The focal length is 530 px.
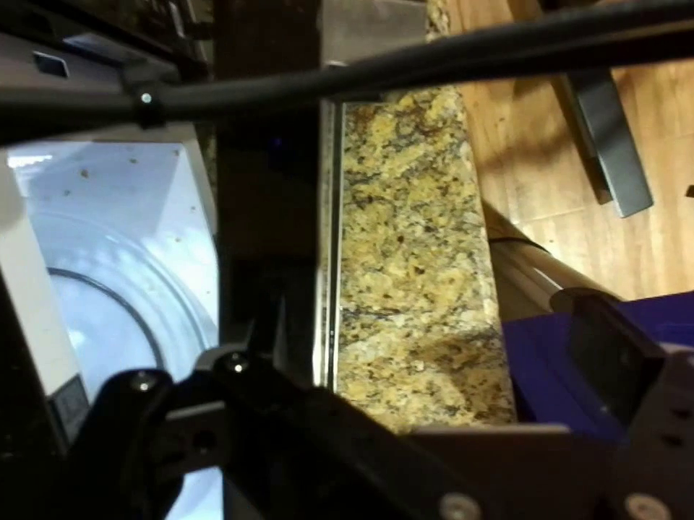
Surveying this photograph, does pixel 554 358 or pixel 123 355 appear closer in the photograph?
pixel 123 355

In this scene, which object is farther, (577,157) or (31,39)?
(577,157)

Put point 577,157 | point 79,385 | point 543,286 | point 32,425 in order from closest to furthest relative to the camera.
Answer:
1. point 32,425
2. point 79,385
3. point 543,286
4. point 577,157

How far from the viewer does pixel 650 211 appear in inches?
51.05

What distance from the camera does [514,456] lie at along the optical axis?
9.1 centimetres

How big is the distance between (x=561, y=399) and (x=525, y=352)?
0.097m

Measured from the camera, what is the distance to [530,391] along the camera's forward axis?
1.738 feet

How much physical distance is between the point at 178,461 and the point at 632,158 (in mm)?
1292

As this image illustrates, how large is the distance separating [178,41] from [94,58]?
0.227 ft

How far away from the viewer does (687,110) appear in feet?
4.056

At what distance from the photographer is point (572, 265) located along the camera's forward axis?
1.336m

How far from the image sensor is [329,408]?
0.305 feet

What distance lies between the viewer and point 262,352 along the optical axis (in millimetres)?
124

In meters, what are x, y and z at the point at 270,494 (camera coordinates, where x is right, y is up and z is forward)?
(-0.014, -0.044, 0.099)

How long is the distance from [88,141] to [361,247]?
0.226 metres

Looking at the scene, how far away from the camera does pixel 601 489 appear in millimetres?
82

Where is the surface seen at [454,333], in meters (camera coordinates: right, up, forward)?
(0.094, -0.065, 0.470)
